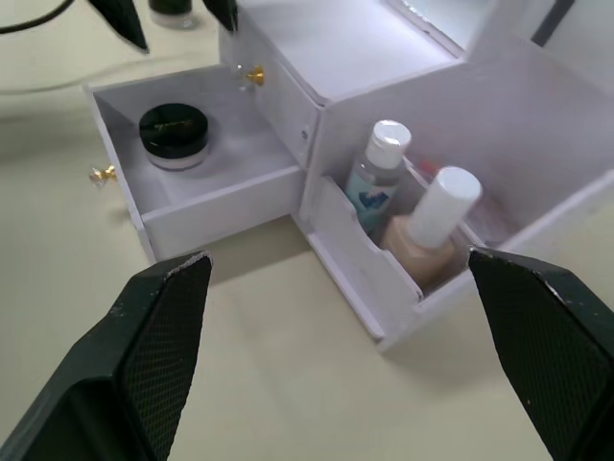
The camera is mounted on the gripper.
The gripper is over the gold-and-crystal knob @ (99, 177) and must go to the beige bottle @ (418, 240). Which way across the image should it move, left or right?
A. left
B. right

B

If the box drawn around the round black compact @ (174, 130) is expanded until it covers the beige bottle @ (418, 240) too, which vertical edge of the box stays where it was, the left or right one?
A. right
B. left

B

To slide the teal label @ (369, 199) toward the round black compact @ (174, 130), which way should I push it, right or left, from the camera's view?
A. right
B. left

B

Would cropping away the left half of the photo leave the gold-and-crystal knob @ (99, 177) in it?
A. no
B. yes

A

